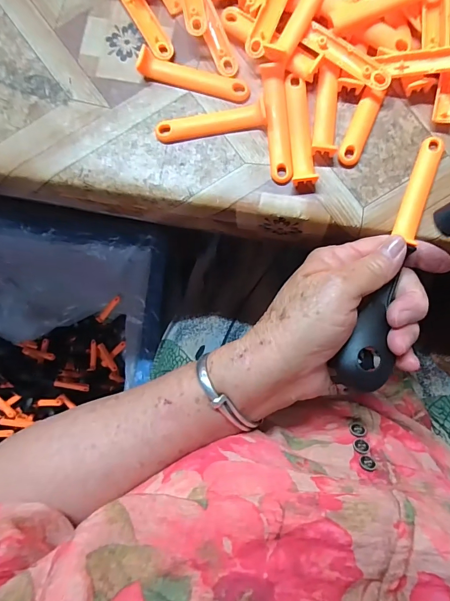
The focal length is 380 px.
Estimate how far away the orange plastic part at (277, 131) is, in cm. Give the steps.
Endpoints: (271, 63), (283, 185)
Actual span ≈ 8.2 cm
Span in the image = sqrt((283 - 271)^2 + (185 - 63)^2) = 123 px
Distance from the camera = focal length * actual span / span in the image = 380 * 8.2 / 123 = 25.3 cm
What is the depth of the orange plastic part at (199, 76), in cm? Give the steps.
Endpoints: (137, 59), (248, 99)
Actual span ≈ 8.0 cm
Span in the image = sqrt((248 - 137)^2 + (99 - 59)^2) = 118 px
Distance from the camera = focal length * actual span / span in the image = 380 * 8.0 / 118 = 25.8 cm
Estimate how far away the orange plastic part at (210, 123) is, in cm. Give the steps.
Endpoints: (155, 136), (265, 111)
Actual span ≈ 7.6 cm
Span in the image = sqrt((265 - 155)^2 + (136 - 111)^2) = 113 px
Distance from the camera = focal length * actual span / span in the image = 380 * 7.6 / 113 = 25.6 cm
